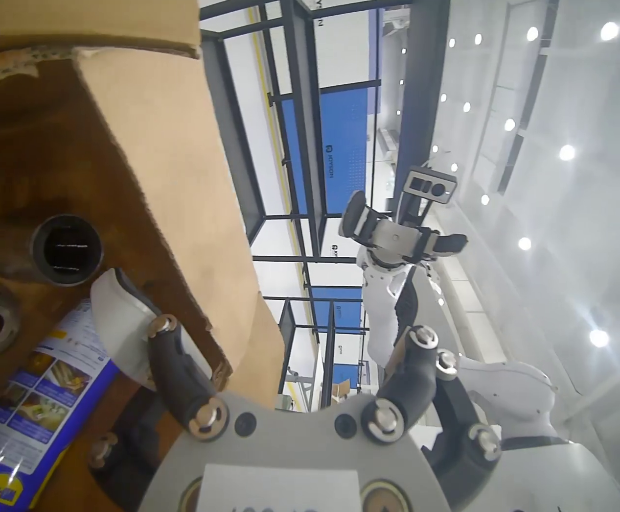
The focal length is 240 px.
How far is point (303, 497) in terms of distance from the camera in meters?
0.044

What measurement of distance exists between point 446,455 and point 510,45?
5.478 metres

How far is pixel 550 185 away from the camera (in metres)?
3.417

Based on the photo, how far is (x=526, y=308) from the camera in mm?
4210

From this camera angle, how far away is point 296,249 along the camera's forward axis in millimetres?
3537

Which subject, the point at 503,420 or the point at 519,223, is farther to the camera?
the point at 519,223

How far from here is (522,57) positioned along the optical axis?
3.217 metres

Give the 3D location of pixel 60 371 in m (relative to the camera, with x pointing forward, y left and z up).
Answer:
(0.143, 0.177, -0.082)

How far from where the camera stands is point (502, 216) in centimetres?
439.1

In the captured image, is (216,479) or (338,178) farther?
(338,178)

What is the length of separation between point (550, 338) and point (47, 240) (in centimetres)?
574.2

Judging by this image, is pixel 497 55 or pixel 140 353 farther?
pixel 497 55

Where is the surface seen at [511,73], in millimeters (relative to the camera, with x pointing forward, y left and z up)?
(3471, -3112, 2814)

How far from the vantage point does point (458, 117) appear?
186.03 inches

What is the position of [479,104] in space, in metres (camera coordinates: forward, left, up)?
(4.172, -3.053, 2.714)

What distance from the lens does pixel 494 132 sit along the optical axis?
4054 mm

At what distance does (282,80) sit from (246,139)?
1.896 meters

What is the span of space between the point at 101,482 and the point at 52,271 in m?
0.151

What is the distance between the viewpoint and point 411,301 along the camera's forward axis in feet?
0.353

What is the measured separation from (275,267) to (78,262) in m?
2.658

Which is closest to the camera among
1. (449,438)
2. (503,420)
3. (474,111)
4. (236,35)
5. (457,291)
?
(449,438)

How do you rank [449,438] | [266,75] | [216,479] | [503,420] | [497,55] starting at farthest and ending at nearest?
[497,55], [266,75], [503,420], [449,438], [216,479]

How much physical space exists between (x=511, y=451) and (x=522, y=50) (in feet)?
16.829
